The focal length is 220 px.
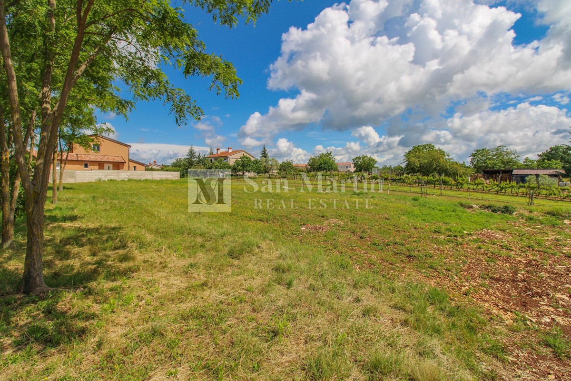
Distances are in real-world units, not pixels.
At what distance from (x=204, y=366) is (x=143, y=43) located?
460 cm

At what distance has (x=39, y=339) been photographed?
7.43ft

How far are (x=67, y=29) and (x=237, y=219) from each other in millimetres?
6383

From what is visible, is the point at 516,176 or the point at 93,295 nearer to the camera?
the point at 93,295

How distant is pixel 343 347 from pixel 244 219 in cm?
652

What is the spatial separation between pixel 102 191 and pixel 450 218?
19.8 meters

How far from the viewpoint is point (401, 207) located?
11.2 meters

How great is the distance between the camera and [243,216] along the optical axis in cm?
892

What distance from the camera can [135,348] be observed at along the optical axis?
7.38 ft

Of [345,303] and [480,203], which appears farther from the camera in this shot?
[480,203]

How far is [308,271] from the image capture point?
4.17 m

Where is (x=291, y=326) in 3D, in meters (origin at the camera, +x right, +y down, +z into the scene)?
(0.07, 1.70, 2.69)

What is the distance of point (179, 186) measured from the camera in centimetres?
2086

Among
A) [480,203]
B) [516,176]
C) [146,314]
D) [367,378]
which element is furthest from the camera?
[516,176]

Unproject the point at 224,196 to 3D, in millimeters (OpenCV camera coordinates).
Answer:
(-3996, 392, 14195)

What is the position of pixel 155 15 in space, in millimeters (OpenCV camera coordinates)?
(-1752, -2369, 2912)

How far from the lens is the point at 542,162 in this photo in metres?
42.7

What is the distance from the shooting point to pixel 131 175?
25672 millimetres

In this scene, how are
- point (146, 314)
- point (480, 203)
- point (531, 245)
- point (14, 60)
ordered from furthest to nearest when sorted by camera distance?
point (480, 203) > point (531, 245) > point (14, 60) > point (146, 314)

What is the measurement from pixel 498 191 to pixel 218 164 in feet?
142

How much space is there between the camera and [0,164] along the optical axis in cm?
403

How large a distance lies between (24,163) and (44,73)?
1.64 metres

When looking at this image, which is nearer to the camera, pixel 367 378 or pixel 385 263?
pixel 367 378
